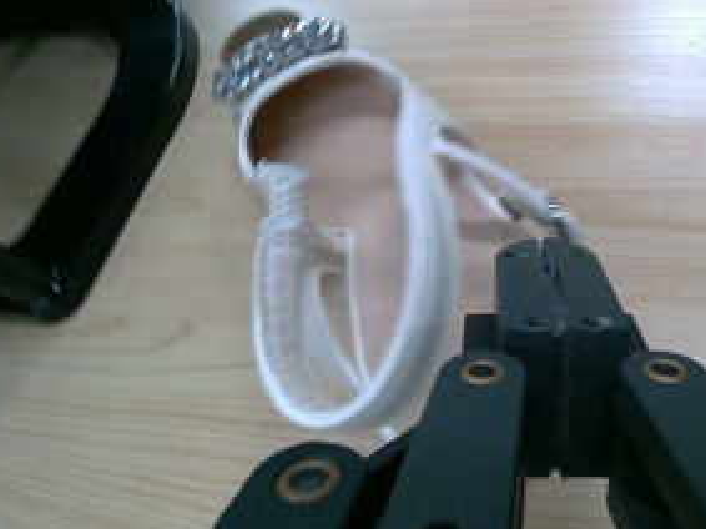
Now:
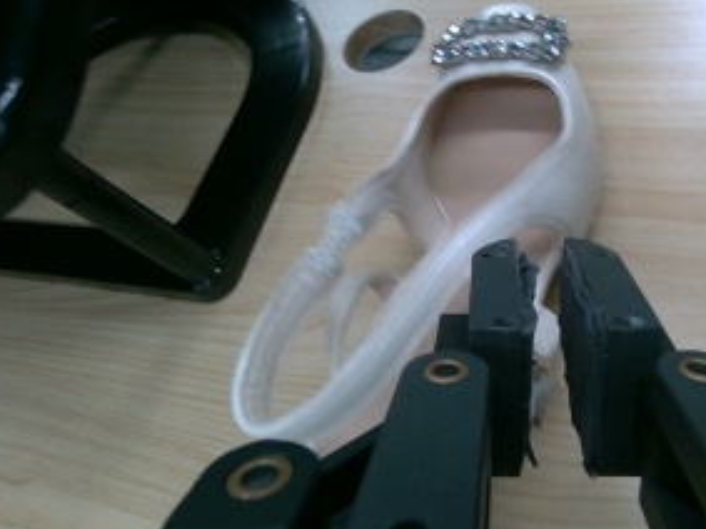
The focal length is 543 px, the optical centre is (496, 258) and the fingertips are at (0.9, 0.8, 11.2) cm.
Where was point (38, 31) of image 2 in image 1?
out of view
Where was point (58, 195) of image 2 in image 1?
out of view
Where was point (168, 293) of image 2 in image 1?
[7, 316]
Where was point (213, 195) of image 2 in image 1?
[60, 208]
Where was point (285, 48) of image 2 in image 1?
[154, 51]
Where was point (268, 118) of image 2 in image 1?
[128, 124]
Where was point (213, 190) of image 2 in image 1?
[60, 203]
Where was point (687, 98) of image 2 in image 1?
[558, 93]
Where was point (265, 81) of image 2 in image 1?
[129, 86]
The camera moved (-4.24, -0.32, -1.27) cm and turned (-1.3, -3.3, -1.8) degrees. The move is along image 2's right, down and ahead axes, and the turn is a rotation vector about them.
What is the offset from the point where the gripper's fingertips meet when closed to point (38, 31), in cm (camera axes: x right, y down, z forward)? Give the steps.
In image 1: out of view, so can't triangulate
Depth ~ 16.2 cm
Right of the camera = (x - centre x) * depth / focal length = (38 - 496) * 16.2 / 543 = -13.7 cm
Down from the camera = (y - centre y) * depth / focal length = (31 - 258) * 16.2 / 543 = -6.8 cm
From the fingertips = (right, down, depth) - fingertips = (-13.7, -6.8, 16.2) - (0.9, 0.8, 11.2) = (-14.6, -7.6, 5.0) cm
Between the fingers? no
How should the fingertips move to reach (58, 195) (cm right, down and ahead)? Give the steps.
In image 1: out of view, so can't triangulate
Depth ~ 18.2 cm
Right of the camera = (x - centre x) * depth / focal length = (58 - 496) * 18.2 / 543 = -14.7 cm
Down from the camera = (y - centre y) * depth / focal length = (195 - 258) * 18.2 / 543 = -2.1 cm
From the fingertips = (right, down, depth) - fingertips = (-14.7, -2.1, 18.2) - (0.9, 0.8, 11.2) = (-15.6, -2.9, 7.0) cm
Between the fingers? no
